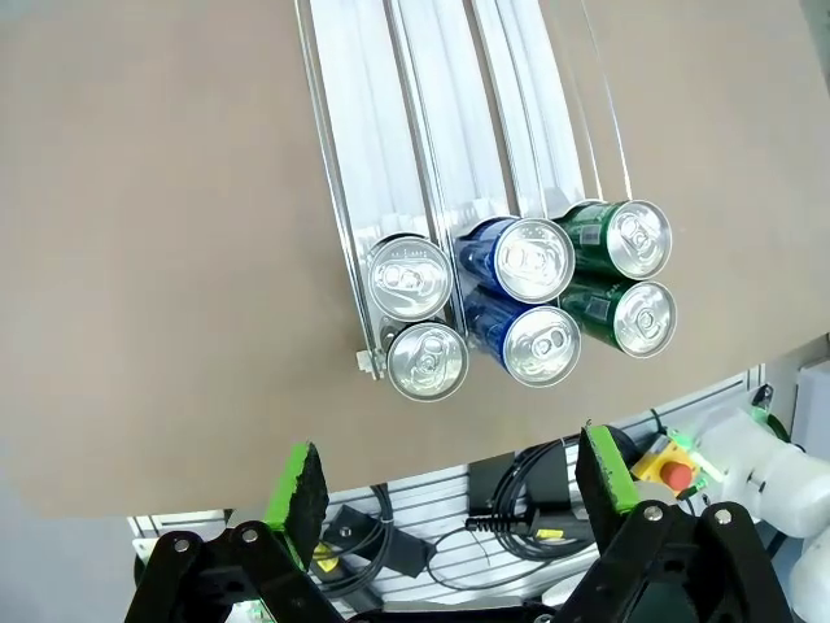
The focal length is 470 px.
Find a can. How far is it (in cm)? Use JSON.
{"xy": [534, 343], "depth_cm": 28.1}
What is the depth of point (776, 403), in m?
1.53
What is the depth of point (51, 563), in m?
1.31
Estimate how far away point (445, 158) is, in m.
0.39
